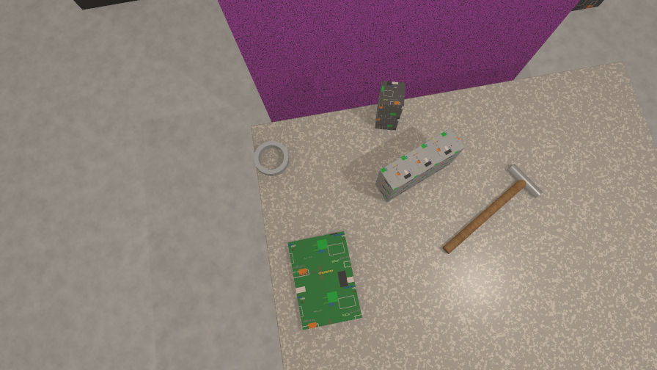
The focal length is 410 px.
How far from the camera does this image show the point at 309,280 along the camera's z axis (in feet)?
3.726

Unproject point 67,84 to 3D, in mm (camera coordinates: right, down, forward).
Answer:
(-1520, -586, 2384)

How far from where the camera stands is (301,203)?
47.38 inches

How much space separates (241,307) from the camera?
2.055m

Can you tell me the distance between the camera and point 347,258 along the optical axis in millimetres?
1146

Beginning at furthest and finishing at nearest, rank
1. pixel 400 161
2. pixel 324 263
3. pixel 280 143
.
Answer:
pixel 280 143 → pixel 324 263 → pixel 400 161

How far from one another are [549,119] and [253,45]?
963 mm

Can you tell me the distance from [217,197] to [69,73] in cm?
119.2

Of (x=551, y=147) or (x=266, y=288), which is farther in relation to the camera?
(x=266, y=288)

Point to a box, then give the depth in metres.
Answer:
(419,164), 1.053 metres

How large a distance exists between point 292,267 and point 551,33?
4.499 feet

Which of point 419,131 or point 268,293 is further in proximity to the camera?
point 268,293

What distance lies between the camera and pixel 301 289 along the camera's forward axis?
1130 mm

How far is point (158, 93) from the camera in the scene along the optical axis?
92.48 inches

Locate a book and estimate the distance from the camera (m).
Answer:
(324,280), 1.134 m

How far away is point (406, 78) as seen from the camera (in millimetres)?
1790

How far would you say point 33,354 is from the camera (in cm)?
203.8

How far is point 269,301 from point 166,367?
586 mm

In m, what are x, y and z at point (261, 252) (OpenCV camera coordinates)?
(-0.346, 0.350, 2.115)
